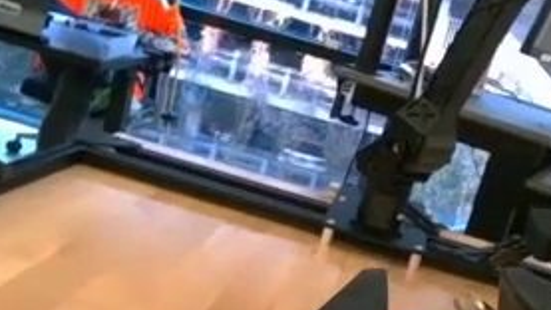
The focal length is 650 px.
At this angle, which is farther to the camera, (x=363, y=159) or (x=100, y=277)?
(x=363, y=159)

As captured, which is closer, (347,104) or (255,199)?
(255,199)

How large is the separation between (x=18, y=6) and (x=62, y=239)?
62.54 inches

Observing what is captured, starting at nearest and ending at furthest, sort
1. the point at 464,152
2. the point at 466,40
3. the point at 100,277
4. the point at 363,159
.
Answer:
the point at 100,277
the point at 466,40
the point at 363,159
the point at 464,152

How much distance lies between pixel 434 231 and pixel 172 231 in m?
0.333

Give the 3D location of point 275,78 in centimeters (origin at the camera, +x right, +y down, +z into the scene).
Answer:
(1.3, -39.3, 340.9)

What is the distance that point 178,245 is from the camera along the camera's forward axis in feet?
2.120

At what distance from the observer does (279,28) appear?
11.055 ft

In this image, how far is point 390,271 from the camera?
71.5cm

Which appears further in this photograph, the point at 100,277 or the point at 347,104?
the point at 347,104

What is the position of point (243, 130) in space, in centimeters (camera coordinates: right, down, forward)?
(-15.3, -12.7, 347.7)

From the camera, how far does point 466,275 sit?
75.5cm

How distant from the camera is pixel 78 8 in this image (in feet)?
6.970

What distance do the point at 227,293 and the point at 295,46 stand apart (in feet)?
9.453

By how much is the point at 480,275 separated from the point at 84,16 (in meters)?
1.675

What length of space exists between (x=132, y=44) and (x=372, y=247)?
1612 millimetres

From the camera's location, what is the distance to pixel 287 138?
135.33 inches

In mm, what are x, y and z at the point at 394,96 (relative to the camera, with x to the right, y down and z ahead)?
(224, -109, 1189)

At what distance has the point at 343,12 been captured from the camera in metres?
3.310

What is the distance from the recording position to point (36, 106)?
333.8cm

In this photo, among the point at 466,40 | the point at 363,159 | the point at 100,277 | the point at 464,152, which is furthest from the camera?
the point at 464,152

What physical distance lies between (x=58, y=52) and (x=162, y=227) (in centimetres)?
145.8

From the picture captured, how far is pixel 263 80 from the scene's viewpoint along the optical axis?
342.2cm
